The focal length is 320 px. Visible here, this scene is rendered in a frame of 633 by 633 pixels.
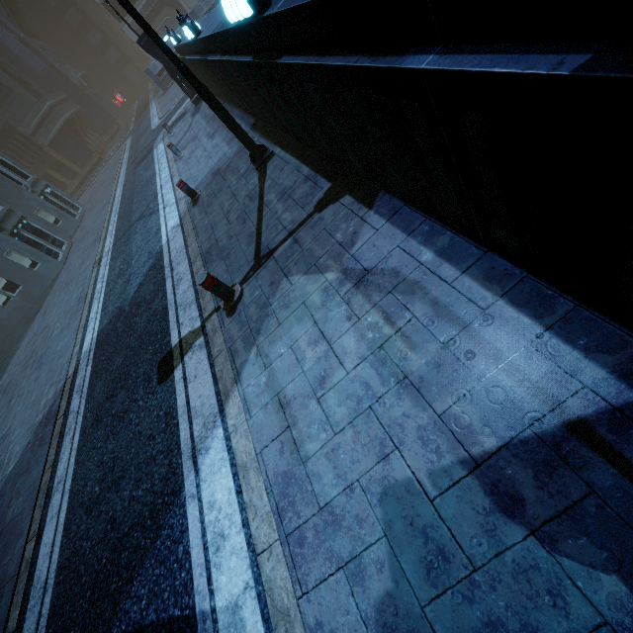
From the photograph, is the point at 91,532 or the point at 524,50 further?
the point at 91,532

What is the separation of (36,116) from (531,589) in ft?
154

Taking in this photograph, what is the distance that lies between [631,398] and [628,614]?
1.07 meters

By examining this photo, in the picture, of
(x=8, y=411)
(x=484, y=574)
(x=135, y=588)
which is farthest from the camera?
(x=8, y=411)

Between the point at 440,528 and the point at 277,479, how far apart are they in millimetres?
1517

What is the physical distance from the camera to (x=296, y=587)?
8.10 feet

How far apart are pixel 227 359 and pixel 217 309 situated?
1183mm

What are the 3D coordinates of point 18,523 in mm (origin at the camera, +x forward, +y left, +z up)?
(5809, 5473, -3803)

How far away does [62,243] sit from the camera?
18422 millimetres

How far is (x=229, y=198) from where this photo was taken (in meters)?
7.13

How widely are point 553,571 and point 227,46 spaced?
793cm

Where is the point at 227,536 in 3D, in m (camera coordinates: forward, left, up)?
(3.06, 0.86, -2.13)

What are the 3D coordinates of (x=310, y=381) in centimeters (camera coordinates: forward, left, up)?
(333, 7, -68)

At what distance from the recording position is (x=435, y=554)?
2.05 meters

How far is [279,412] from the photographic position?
11.1 ft

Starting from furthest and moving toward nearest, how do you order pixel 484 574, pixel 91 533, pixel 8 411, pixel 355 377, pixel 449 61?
pixel 8 411, pixel 91 533, pixel 355 377, pixel 484 574, pixel 449 61

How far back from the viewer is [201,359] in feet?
15.8

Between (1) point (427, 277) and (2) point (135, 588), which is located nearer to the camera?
(1) point (427, 277)

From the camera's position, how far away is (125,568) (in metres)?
3.70

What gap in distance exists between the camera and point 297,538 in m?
2.64

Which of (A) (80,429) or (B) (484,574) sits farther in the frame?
(A) (80,429)

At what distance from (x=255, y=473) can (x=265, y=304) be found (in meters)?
2.16

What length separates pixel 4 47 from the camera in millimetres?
34656
